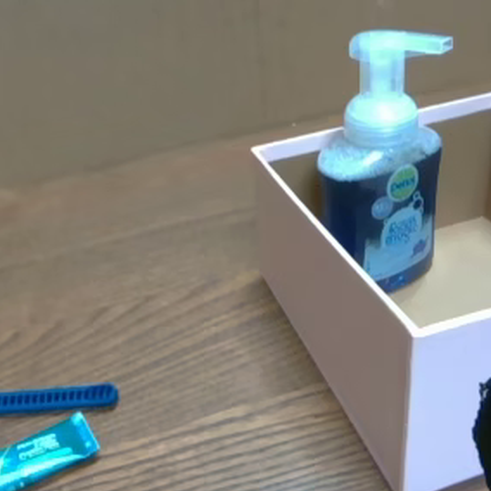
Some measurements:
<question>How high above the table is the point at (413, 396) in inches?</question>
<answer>2.9 inches</answer>
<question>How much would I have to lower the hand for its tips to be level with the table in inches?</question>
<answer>6.9 inches</answer>
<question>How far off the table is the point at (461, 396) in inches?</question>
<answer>2.5 inches</answer>
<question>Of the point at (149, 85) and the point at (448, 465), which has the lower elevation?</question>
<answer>the point at (448, 465)</answer>
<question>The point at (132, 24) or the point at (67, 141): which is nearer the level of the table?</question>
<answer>the point at (67, 141)</answer>
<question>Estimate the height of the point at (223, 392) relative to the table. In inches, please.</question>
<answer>0.0 inches</answer>
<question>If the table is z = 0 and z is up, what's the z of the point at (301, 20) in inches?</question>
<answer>4.5 inches</answer>
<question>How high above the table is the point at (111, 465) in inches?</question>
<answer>0.0 inches</answer>
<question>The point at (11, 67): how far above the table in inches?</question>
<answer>4.9 inches</answer>
